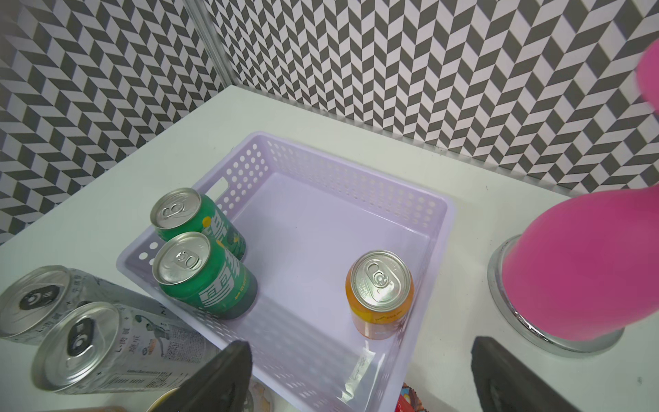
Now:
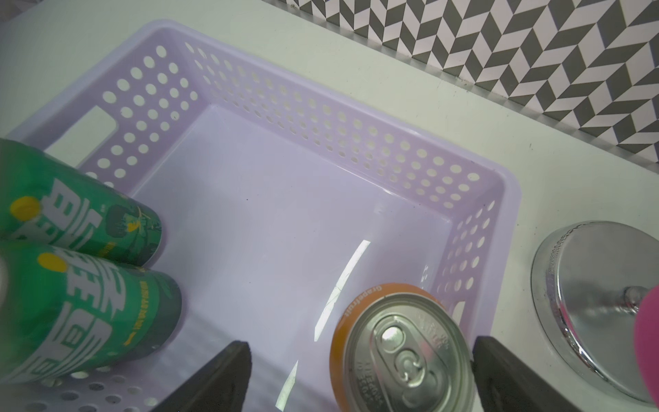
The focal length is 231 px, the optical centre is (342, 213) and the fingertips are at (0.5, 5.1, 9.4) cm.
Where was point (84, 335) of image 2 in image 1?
[226, 281]
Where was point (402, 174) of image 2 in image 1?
[393, 207]
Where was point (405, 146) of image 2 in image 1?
[391, 189]
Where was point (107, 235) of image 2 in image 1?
[226, 242]
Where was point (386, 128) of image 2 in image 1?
[379, 179]
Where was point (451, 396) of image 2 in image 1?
[400, 293]
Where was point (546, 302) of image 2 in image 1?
[495, 286]
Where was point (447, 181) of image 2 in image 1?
[419, 209]
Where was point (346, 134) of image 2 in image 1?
[357, 185]
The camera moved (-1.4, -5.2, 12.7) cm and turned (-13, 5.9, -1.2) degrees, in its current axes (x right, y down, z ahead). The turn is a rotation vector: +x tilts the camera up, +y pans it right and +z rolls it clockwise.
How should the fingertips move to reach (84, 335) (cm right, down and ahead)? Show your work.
Same point in image 1: (226, 281)
Lens distortion: small
With the camera's turn undone = (226, 281) rotated by (13, -5.9, 1.2) degrees = (199, 226)
Disparity in x = 199 - 84 = 115 px
Pixels from centre = 199 - 342 = -143 px
Depth = (focal length × move right - pixels from centre × move ahead) / disparity = (231 × (-1.4) - (-143) × 12.7) / 115 = (-323.4 - (-1816.1)) / 115 = 1492.7 / 115 = 13.0 cm
Right of the camera ≈ -14.6 cm
Down from the camera ≈ 6.4 cm
From the fingertips = (right, down, depth) - fingertips = (-14.6, 6.4, 13.0) - (0.5, 5.1, 9.4) = (-15.1, 1.3, 3.6) cm
Would closing now pinch that exact spot? no
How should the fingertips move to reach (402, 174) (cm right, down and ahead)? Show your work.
Same point in image 1: (393, 207)
Lens distortion: small
With the camera's turn undone = (393, 207) rotated by (13, -5.9, 1.2) degrees = (370, 155)
Disparity in x = 370 - 402 = -32 px
Pixels from centre = 370 - 342 = 28 px
Depth = (focal length × move right - pixels from centre × move ahead) / disparity = (231 × (-1.4) - 28 × 12.7) / (-32) = (-323.4 - 355.6) / (-32) = -679 / (-32) = 21.2 cm
Right of the camera ≈ 5.5 cm
Down from the camera ≈ -3.3 cm
From the fingertips = (right, down, depth) - fingertips = (5.5, -3.3, 21.2) - (0.5, 5.1, 9.4) = (5.0, -8.4, 11.8) cm
Would closing now pinch that exact spot? no
